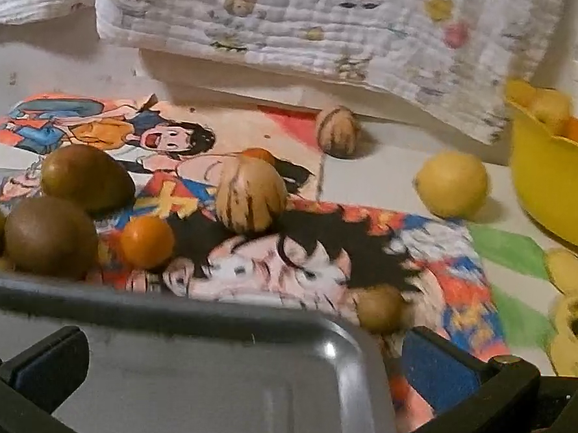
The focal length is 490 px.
A speaker who always confuses left and right asks for 'the right one' of the yellow fruit located at (451, 184) and the striped tan fruit located at (252, 192) in this picture. Which do they actually want, the striped tan fruit located at (252, 192) or the yellow fruit located at (451, 184)? Answer: the striped tan fruit
From the camera's view, which side of the yellow fruit located at (451, 184) should I push, right or left, to slide it toward the striped tan fruit located at (252, 192)? Answer: right
If the dull grey metal tray located at (187, 380) is the target, which direction of camera turn would correct the aim, left or right? Answer: left
